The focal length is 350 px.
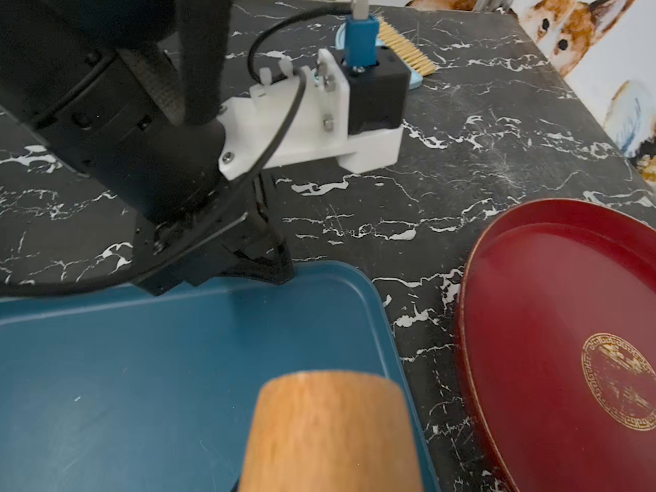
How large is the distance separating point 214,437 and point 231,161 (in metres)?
0.14

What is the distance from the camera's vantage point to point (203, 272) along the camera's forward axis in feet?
0.59

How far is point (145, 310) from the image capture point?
0.730 feet

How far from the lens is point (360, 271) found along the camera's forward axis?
0.27 m

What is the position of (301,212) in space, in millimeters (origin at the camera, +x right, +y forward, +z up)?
(-23, 289, 25)

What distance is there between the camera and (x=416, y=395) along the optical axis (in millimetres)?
232

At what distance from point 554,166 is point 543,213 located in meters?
0.10

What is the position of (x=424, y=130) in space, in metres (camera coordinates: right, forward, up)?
(0.104, 0.378, 0.116)

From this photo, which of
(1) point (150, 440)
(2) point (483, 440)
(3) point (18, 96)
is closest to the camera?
(3) point (18, 96)

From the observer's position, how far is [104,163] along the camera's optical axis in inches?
5.37

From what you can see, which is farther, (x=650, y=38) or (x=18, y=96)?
(x=650, y=38)

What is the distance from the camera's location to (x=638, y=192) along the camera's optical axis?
0.40m

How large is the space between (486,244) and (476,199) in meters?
0.06

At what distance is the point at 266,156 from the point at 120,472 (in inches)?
6.72

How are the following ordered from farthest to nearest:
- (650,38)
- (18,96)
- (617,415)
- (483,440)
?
(650,38), (617,415), (483,440), (18,96)

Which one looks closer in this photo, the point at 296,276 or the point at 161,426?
the point at 161,426

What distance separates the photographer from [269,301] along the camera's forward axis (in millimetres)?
242

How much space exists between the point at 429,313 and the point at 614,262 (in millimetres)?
213

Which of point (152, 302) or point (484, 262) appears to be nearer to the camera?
point (152, 302)

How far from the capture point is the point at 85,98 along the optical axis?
0.12 meters

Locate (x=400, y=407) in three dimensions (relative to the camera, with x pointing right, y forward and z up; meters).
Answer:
(0.017, 0.079, -0.035)

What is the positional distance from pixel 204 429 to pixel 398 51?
0.42 m

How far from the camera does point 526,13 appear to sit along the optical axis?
1.887 ft
